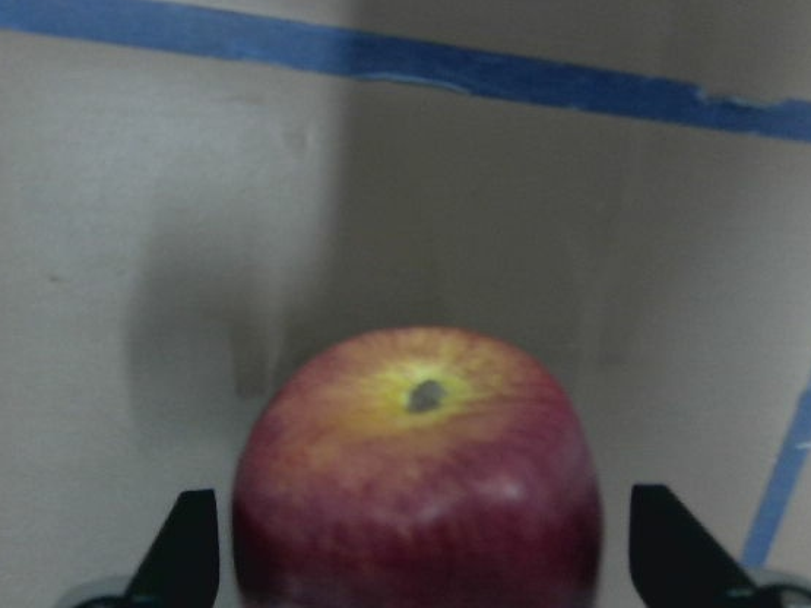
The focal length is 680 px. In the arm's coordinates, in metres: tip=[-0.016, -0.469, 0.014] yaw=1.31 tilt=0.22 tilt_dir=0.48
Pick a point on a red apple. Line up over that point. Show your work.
Red apple: at (415, 472)
Going straight down, the gripper lands at: (418, 502)
Offset right in the image ≈ -0.004 m
Offset up in the image ≈ 0.018 m
Image right, in the arm's axes = (cos(yaw), sin(yaw)) = (cos(1.31), sin(1.31)) = (0.258, 0.966)
Image up, in the arm's axes = (-sin(yaw), cos(yaw)) = (-0.966, 0.258)
Move = offset right × image right + offset up × image up = -0.004 × (0.258, 0.966) + 0.018 × (-0.966, 0.258) = (-0.018, 0.001) m
New position = tip + move = (-0.016, -0.469) + (-0.018, 0.001) = (-0.034, -0.468) m
Distance to move = √((-0.018)² + 0.001²) = 0.018 m
Lined up to begin with (within 0.02 m)? 0.018 < 0.02, so yes
